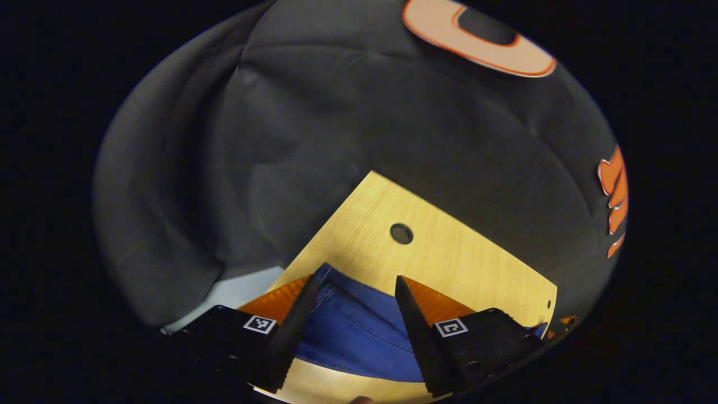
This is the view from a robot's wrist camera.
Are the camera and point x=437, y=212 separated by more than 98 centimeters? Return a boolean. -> False
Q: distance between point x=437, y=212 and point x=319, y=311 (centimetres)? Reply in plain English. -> Taking depth into account, point x=437, y=212 and point x=319, y=311 are 36.5 centimeters apart.
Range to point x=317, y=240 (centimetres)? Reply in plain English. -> Seen from the camera, point x=317, y=240 lies at a depth of 29.5 centimeters.
